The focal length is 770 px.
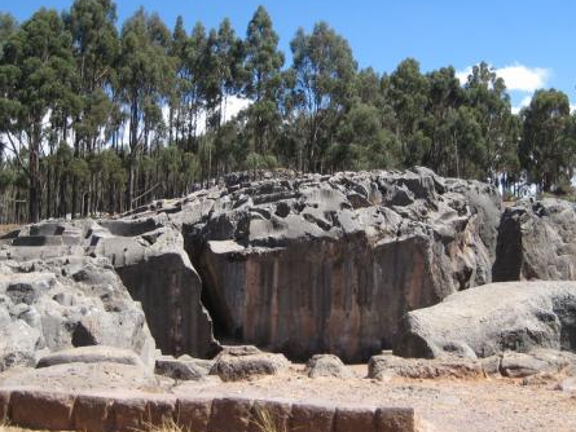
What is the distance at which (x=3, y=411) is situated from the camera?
29.5 feet

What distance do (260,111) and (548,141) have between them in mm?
30361

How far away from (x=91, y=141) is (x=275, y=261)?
29.8 m

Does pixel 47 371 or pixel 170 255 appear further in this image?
pixel 170 255

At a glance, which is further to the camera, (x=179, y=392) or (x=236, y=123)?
(x=236, y=123)

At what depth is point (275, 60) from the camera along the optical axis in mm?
53683

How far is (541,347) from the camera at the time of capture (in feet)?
46.8

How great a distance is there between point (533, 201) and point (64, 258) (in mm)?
14979

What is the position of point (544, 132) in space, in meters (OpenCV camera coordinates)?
(23.12, -7.52, 68.13)

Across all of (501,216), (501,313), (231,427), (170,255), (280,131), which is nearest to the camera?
(231,427)

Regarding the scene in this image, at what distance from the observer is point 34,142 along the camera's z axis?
4287 cm

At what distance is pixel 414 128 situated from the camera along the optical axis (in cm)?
6387

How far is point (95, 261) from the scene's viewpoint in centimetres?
1817

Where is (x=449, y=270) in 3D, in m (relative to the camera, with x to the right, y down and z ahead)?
(4.57, 1.55, 21.56)

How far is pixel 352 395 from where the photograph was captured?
11.1 metres

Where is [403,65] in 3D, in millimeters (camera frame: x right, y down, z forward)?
(9793, -12827, 64683)

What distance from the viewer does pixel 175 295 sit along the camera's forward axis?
19.8m

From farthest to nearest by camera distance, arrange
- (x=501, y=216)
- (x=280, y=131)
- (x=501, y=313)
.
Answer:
1. (x=280, y=131)
2. (x=501, y=216)
3. (x=501, y=313)

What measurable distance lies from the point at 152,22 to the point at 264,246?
44007mm

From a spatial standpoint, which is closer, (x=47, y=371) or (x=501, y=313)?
(x=47, y=371)

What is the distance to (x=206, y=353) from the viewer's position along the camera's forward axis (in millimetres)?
19701

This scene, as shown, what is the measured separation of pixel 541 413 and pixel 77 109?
37.1 metres

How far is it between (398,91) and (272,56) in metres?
14.7
